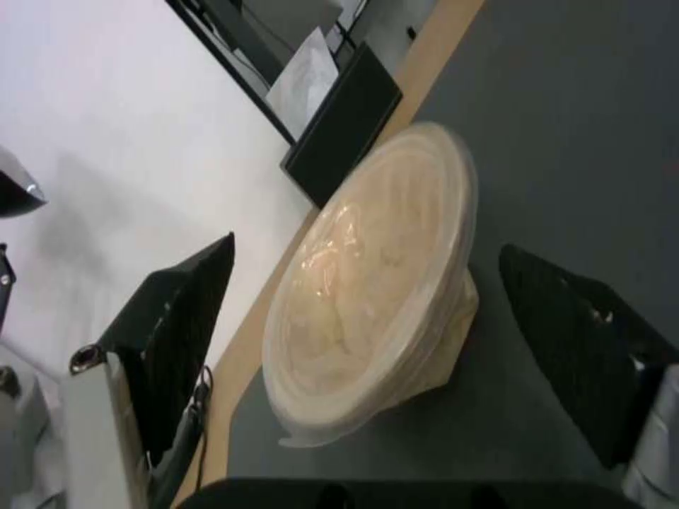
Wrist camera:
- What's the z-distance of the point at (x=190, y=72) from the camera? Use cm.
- 61.7 cm
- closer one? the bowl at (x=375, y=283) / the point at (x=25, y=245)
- the bowl at (x=375, y=283)
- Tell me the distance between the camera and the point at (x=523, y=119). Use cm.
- 25.9 cm
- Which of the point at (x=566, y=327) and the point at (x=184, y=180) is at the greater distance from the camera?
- the point at (x=184, y=180)
